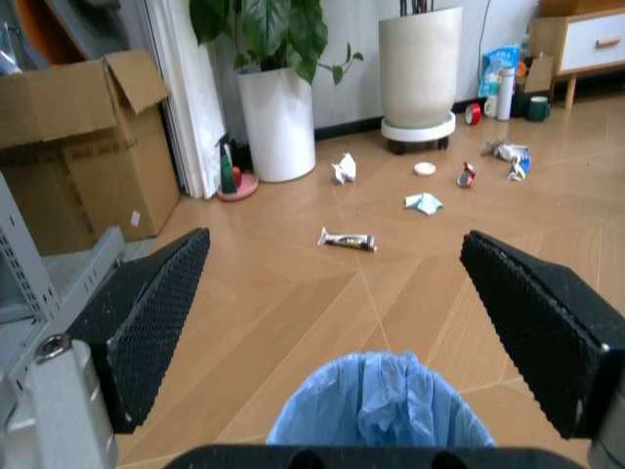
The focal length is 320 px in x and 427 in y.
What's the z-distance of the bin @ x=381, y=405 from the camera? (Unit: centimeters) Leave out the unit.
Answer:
39.6
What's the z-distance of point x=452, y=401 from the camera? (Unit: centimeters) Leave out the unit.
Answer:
35.4
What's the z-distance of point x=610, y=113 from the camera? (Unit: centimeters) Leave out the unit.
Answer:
164.4
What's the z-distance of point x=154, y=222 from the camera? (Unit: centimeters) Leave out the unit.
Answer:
130.8
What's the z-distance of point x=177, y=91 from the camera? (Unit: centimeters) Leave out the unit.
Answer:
137.8
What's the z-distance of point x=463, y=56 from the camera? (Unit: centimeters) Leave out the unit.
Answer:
193.0
